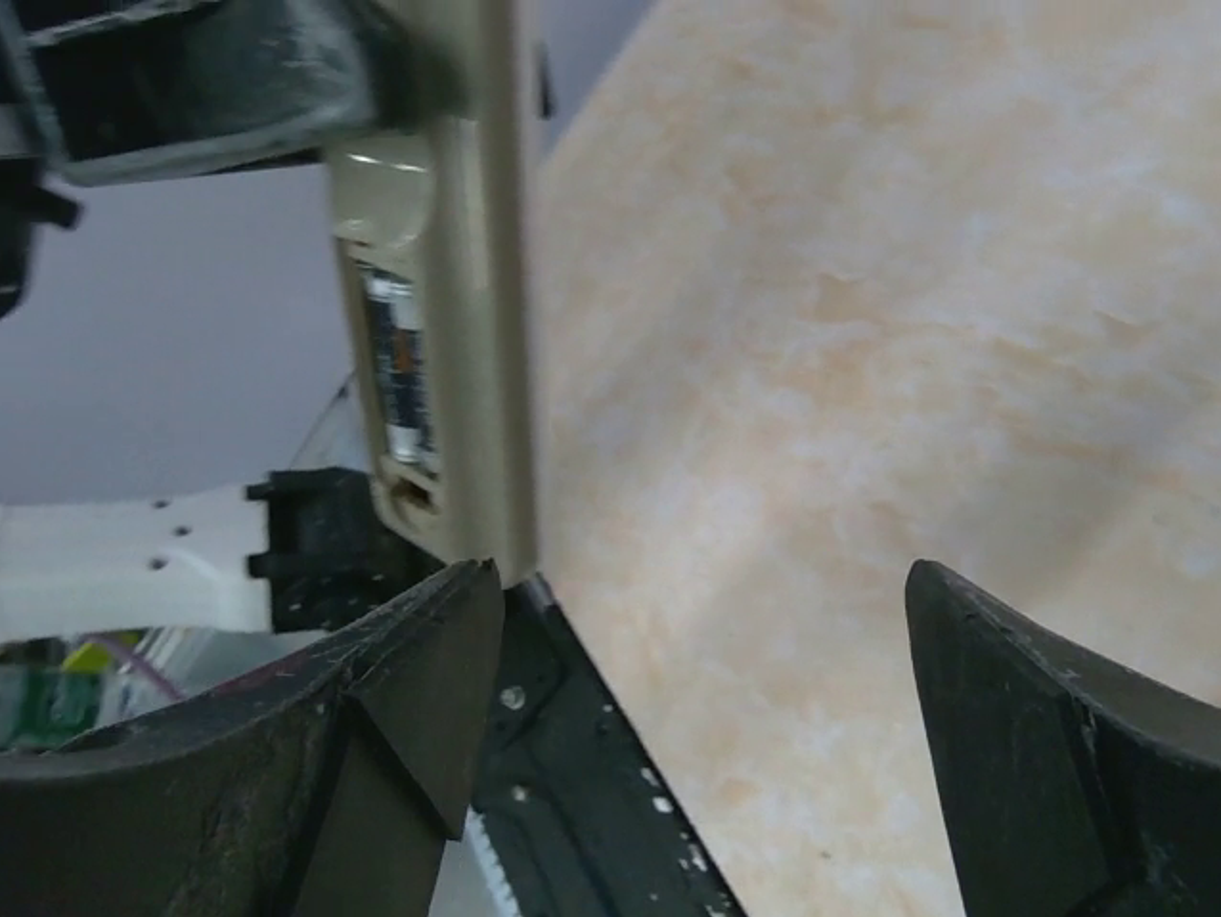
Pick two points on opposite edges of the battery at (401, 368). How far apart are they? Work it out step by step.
Physical size ~ 4.0 cm
Endpoints: (386, 270), (417, 463)
Size in pixels = sqrt((417 - 386)**2 + (463 - 270)**2) = 195 px
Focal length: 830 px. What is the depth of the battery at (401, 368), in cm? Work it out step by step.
Distance = focal length * physical size / size in pixels = 830 * 4.0 / 195 = 17.0 cm
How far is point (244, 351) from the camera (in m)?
0.68
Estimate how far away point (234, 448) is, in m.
0.72
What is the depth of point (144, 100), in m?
0.15
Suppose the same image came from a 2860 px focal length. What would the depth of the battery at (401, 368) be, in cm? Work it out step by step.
Distance = focal length * physical size / size in pixels = 2860 * 4.0 / 195 = 58.7 cm
